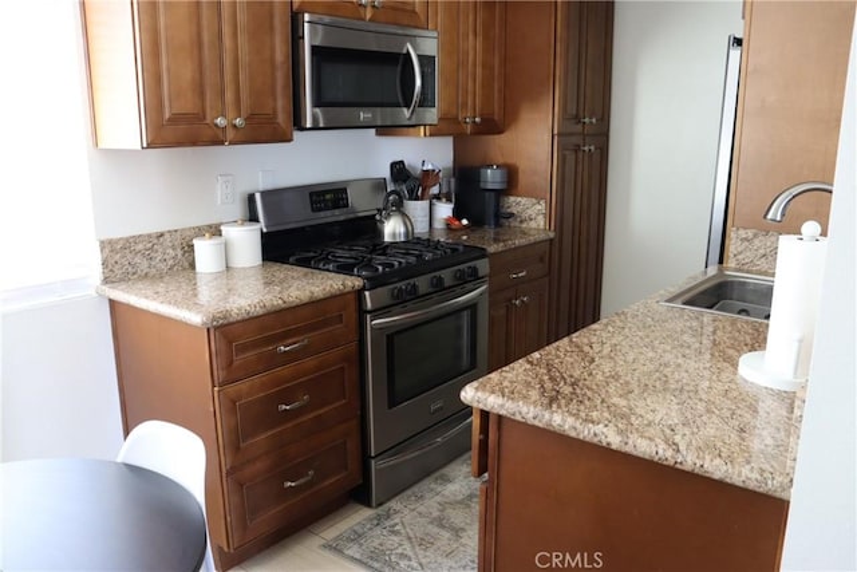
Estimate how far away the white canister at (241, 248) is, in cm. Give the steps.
Endpoints: (240, 221), (240, 268)
Physical size ≈ 17.8 cm
Size in pixels = 268 − 221 = 47 px
Focal length ≈ 710 px
Distance from the camera = focal length × physical size / size in pixels = 710 × 17.8 / 47 = 268.9 cm
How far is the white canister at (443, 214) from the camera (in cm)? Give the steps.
Endpoints: (442, 198), (442, 229)
Physical size ≈ 15.6 cm
Size in pixels = 229 − 198 = 31 px
Distance from the camera = focal length × physical size / size in pixels = 710 × 15.6 / 31 = 357.3 cm
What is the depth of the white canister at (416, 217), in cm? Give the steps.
Endpoints: (417, 200), (417, 234)
Physical size ≈ 16.7 cm
Size in pixels = 234 − 200 = 34 px
Distance from the camera = focal length × physical size / size in pixels = 710 × 16.7 / 34 = 348.7 cm
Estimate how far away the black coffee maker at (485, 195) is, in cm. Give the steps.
Endpoints: (481, 165), (481, 226)
Physical size ≈ 32.0 cm
Size in pixels = 226 − 165 = 61 px
Distance from the camera = focal length × physical size / size in pixels = 710 × 32.0 / 61 = 372.5 cm
